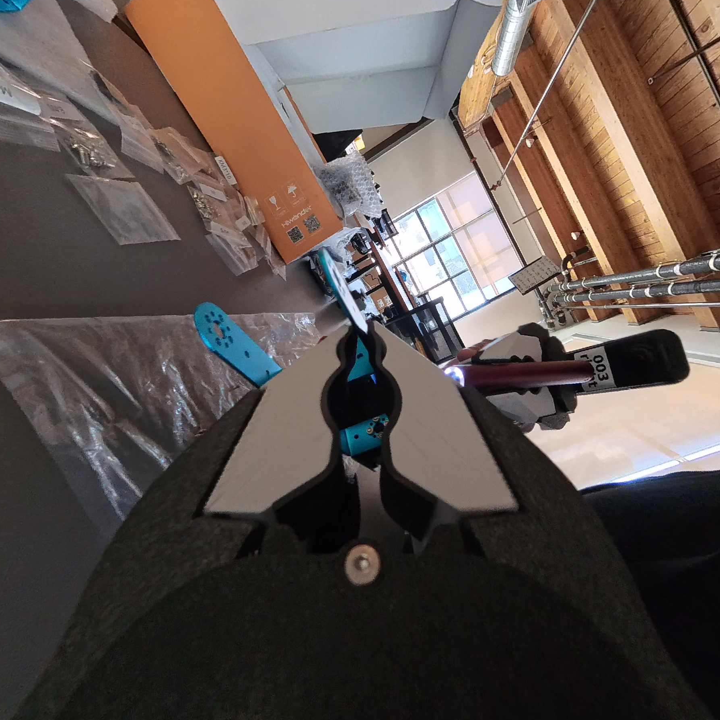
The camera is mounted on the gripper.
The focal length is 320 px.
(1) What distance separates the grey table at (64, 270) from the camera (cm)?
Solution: 14.9 cm
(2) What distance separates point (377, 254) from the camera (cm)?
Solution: 237.5 cm
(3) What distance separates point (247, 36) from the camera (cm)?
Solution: 32.3 cm
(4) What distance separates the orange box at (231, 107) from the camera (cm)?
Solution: 34.9 cm
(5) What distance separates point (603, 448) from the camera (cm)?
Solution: 240.7 cm
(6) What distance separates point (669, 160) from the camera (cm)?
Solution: 281.2 cm
